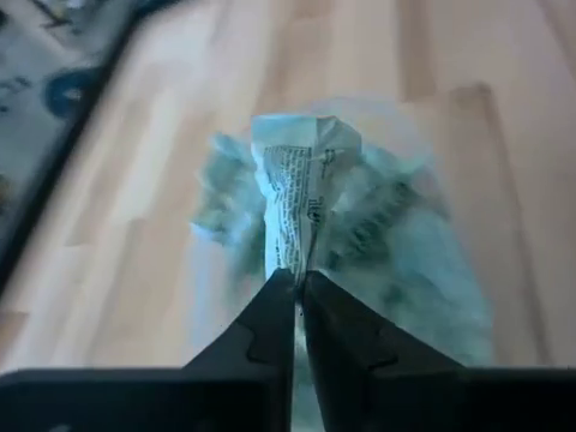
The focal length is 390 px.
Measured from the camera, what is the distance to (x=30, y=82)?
3.28m

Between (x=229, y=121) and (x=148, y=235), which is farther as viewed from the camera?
(x=229, y=121)

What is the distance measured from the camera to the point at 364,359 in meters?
0.06

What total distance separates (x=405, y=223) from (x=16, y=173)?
2.96 metres

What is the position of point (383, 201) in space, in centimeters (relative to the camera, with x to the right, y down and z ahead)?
(3.3, -0.5, 13.9)

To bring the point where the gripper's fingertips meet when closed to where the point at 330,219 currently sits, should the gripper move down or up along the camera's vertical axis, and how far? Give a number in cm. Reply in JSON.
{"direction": "up", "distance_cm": 2.0}

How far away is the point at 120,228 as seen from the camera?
0.906 ft

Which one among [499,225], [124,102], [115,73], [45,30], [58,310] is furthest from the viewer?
[45,30]

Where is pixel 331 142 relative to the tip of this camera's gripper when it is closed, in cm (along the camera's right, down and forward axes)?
(1.1, -4.6, 2.4)

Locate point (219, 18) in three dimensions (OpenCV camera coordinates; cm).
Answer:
(-7.0, -20.0, 39.1)

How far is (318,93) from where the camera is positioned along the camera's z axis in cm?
26.2

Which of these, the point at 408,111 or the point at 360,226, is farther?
the point at 408,111

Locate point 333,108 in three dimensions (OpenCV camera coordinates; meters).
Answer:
(0.028, -0.067, 0.247)

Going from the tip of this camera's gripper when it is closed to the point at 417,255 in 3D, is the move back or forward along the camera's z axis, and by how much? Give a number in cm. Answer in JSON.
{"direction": "forward", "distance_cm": 2.7}

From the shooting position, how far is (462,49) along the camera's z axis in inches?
8.96

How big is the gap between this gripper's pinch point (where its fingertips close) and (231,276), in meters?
0.11

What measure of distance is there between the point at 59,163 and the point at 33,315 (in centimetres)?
15.9

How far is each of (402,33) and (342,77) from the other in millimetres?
47

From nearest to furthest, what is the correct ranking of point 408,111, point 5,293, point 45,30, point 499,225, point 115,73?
point 499,225, point 408,111, point 5,293, point 115,73, point 45,30

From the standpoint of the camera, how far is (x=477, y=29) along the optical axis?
0.756ft

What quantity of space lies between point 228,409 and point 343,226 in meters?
0.10

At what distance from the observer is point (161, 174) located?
290mm

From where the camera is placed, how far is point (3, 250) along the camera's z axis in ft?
1.01

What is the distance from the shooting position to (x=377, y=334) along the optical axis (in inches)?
2.76

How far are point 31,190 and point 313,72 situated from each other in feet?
0.90

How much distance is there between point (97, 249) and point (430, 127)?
0.23m

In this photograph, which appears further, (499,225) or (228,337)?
(499,225)
